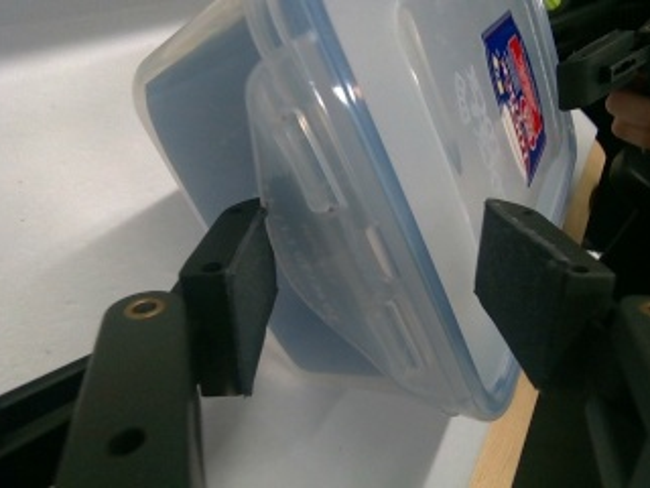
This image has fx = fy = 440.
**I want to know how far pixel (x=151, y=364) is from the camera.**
Looks like 61 mm.

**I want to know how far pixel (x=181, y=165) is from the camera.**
Looks like 117 mm.

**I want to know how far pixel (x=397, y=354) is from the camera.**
Looks like 103 mm.

